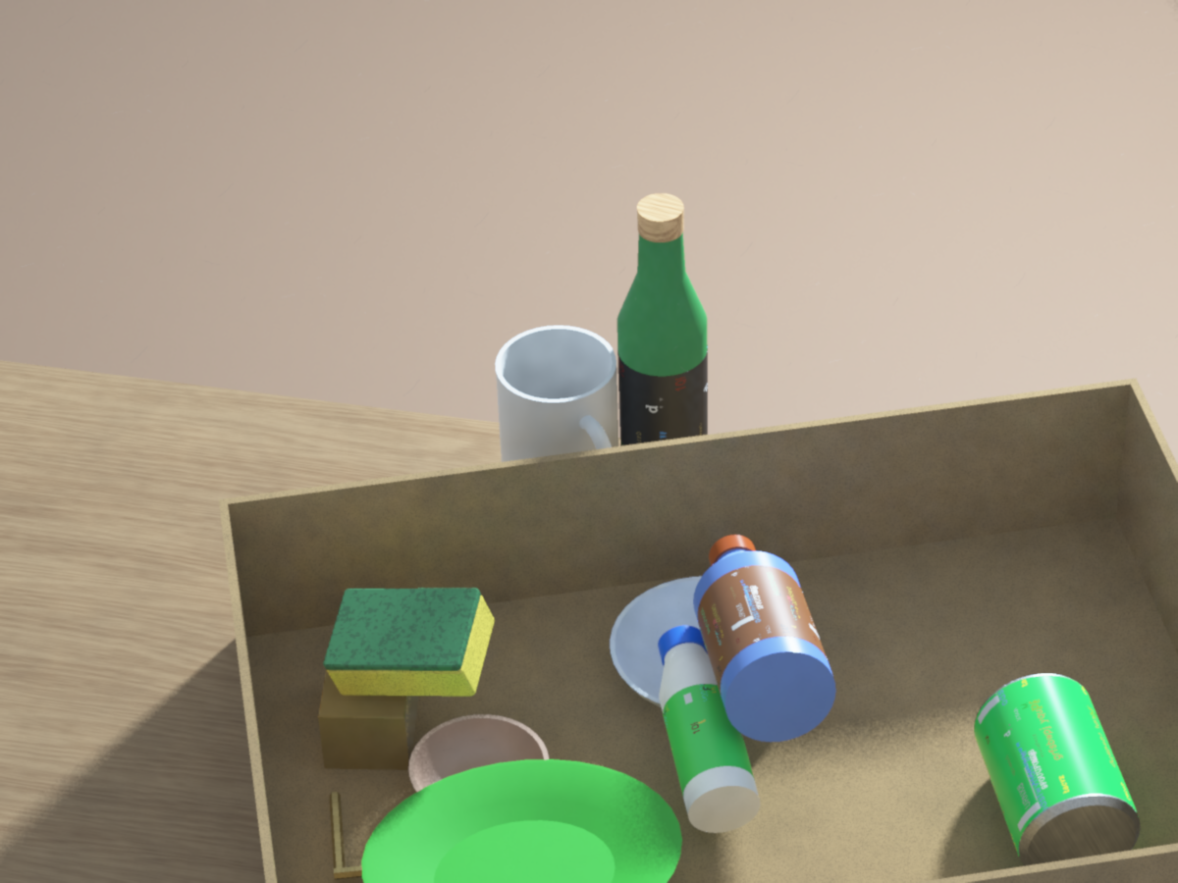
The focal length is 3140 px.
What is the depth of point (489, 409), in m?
3.519
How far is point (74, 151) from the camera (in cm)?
392.2
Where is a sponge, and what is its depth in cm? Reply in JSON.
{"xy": [408, 642], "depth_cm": 191.4}
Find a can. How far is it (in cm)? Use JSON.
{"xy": [1054, 771], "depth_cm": 184.7}
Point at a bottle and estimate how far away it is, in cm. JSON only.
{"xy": [662, 335], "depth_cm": 205.4}
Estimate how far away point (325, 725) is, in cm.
193.8
